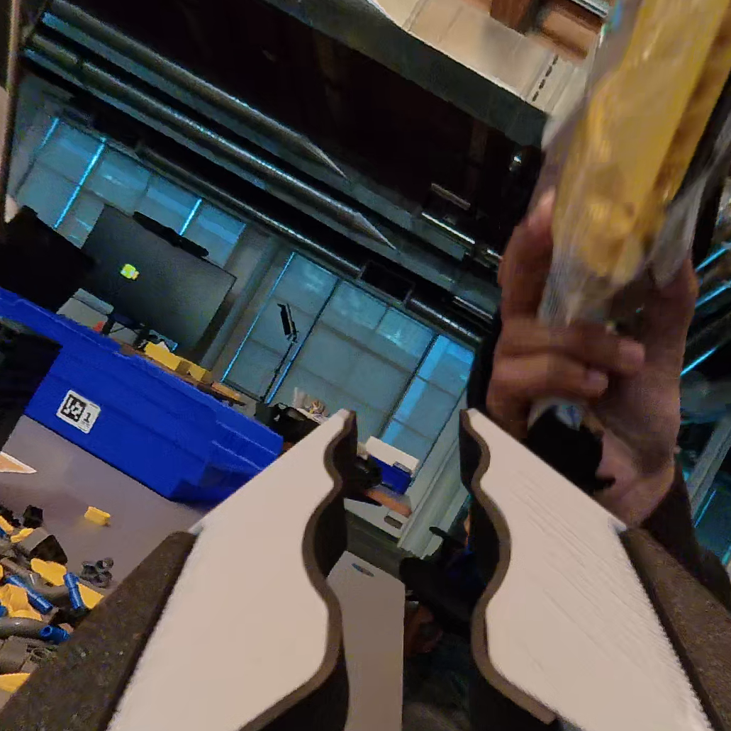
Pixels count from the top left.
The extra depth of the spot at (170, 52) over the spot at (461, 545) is 301 cm.
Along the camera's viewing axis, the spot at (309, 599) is 8 cm out.
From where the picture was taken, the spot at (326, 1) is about 309 cm away.
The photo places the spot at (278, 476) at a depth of 11 cm.
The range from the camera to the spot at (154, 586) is 8 cm.
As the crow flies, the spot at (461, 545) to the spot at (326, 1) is 264 cm.
